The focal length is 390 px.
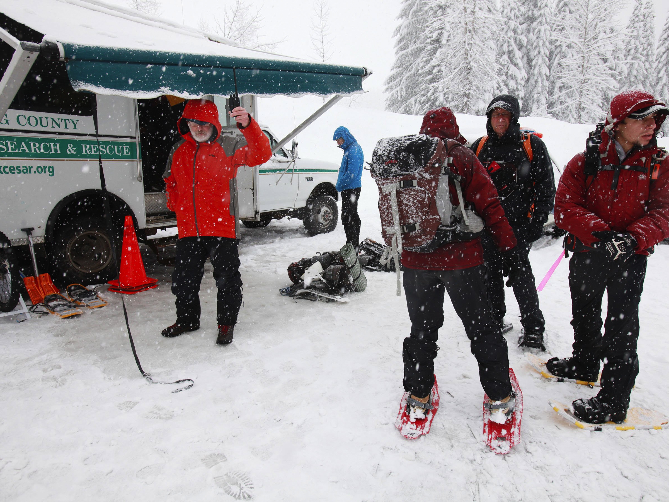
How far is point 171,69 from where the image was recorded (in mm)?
3348

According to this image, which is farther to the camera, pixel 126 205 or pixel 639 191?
pixel 126 205

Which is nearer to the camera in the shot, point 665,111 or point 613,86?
point 665,111

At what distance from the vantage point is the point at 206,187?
3.39 meters

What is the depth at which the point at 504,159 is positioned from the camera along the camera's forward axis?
3092 mm

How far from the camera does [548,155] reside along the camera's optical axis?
3.20 meters

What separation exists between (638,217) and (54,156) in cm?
549

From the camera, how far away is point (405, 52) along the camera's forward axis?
2801cm

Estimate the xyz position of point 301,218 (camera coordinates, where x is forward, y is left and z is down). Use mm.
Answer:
(8520, 705, -692)

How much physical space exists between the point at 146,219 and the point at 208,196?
9.70 feet

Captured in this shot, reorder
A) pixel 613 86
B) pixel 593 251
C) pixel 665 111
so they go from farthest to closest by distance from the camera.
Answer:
pixel 613 86, pixel 593 251, pixel 665 111

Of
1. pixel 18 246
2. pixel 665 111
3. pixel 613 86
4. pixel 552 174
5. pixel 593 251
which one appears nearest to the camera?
pixel 665 111

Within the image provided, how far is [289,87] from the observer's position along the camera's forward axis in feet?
13.3

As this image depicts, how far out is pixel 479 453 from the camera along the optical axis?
7.06 ft

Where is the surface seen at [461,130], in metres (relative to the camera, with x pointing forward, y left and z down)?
(13.02, -4.24, -4.00)

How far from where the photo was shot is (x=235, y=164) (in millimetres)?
3462

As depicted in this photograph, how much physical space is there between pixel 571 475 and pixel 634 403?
0.99 m

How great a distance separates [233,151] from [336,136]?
10.9ft

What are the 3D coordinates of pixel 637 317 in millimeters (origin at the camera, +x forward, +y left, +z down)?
(2188, -1723, 377)

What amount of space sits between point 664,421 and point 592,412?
47 centimetres

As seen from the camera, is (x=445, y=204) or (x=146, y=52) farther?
(x=146, y=52)

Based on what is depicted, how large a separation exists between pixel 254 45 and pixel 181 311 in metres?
27.6

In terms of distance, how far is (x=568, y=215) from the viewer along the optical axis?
2328 millimetres
